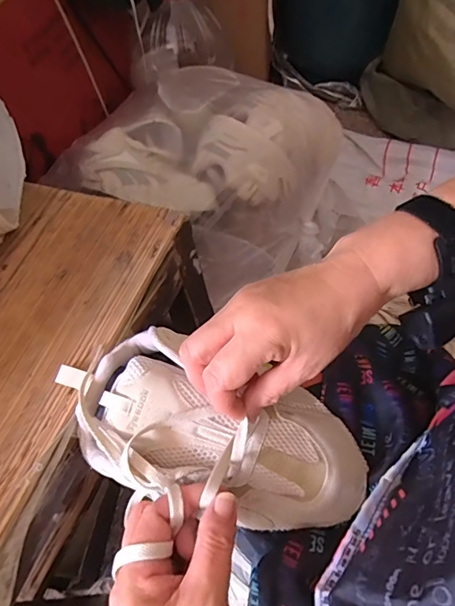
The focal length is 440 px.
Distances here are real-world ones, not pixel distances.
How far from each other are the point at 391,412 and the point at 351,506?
0.261 ft

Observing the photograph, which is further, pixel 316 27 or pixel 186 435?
pixel 316 27

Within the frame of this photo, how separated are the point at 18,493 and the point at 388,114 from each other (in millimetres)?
1203

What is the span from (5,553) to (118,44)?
89.8 cm

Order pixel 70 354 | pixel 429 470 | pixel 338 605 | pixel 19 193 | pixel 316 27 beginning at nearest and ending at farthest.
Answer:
pixel 338 605 → pixel 429 470 → pixel 70 354 → pixel 19 193 → pixel 316 27

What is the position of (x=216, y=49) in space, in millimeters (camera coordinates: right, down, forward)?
(-24, -535, 933)

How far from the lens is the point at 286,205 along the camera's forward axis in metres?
0.668

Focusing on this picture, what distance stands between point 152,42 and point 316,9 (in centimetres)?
45.0

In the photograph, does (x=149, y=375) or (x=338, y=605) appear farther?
(x=149, y=375)

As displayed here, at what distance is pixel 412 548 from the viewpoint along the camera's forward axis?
0.226m

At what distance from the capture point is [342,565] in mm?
255

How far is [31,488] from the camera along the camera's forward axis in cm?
33.3

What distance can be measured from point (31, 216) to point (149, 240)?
0.139 meters

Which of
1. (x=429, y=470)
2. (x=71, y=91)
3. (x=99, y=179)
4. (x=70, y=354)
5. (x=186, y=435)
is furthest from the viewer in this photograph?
(x=71, y=91)

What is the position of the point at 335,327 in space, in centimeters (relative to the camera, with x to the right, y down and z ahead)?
(6.8, 1.5, 27.7)

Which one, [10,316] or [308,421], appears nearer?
[308,421]

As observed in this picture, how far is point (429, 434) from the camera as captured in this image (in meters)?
0.285

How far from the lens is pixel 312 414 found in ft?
1.144

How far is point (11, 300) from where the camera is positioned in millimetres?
423

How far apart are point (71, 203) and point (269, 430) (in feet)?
1.063

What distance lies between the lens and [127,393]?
33.3 centimetres

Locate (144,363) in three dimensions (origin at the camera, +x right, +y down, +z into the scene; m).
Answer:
(-0.065, 0.048, 0.344)

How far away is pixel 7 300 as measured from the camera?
423 millimetres
